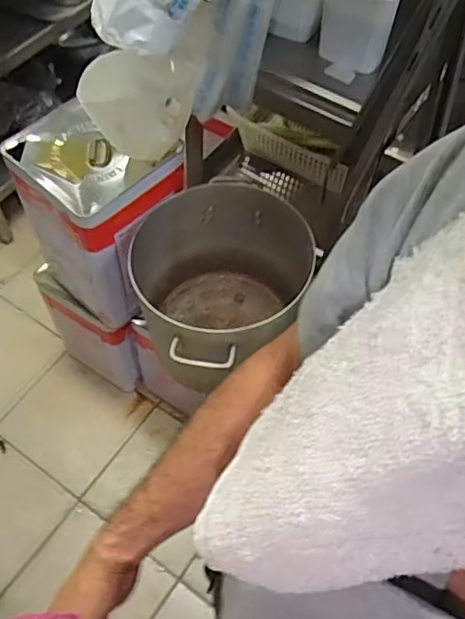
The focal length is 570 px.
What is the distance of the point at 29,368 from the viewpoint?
4.875 feet

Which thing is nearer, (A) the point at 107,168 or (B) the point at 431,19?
(B) the point at 431,19

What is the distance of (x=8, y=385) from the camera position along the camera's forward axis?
1.46 metres

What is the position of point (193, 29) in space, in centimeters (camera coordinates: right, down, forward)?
(-5.1, -35.8, 74.0)

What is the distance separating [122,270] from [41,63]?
0.98 meters

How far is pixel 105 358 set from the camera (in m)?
1.48

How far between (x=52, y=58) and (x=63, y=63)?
0.108ft

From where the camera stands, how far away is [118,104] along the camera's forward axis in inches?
34.98

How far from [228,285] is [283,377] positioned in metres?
0.82

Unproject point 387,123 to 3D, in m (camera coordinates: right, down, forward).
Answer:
(0.197, -0.237, 0.747)

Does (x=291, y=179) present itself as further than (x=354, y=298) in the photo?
Yes

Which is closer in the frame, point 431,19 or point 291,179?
point 431,19

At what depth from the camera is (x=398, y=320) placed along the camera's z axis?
0.643ft

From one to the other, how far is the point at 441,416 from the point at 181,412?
4.307 feet

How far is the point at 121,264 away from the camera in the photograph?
1023mm

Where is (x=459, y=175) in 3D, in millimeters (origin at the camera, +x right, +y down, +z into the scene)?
(91, -53, 235)

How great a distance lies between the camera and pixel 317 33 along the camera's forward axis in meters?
0.86

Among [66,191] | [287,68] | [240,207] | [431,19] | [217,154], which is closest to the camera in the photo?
[431,19]

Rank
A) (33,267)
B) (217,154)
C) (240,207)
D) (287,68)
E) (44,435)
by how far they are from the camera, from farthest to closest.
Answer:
(33,267) > (44,435) > (217,154) > (240,207) > (287,68)

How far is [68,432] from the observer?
4.699 feet

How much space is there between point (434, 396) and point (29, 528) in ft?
4.43

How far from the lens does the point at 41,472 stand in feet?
4.51

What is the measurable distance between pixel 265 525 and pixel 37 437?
1309 mm
